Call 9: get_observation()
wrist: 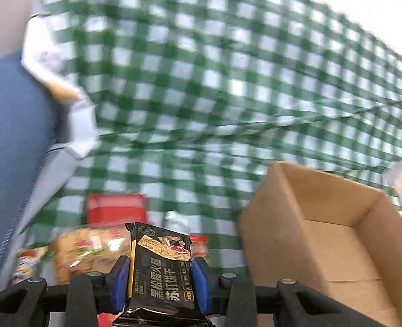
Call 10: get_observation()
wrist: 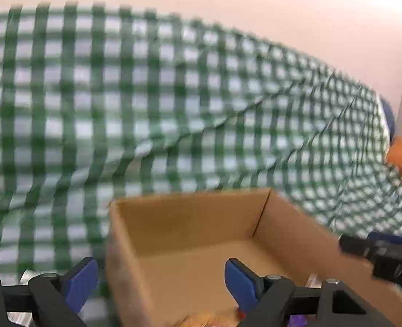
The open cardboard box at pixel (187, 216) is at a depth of 402mm.
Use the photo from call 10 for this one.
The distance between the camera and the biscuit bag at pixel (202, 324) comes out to 263mm.
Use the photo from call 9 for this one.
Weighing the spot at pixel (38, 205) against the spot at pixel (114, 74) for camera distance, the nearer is the spot at pixel (38, 205).
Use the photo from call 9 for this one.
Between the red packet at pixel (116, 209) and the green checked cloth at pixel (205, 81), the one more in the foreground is the red packet.
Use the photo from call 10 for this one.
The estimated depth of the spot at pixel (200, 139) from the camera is 646mm.
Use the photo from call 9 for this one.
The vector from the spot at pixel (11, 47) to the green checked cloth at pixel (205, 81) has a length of 581mm.
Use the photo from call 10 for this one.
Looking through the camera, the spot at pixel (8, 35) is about 408mm away.
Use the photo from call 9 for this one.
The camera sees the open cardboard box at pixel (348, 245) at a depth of 450mm.
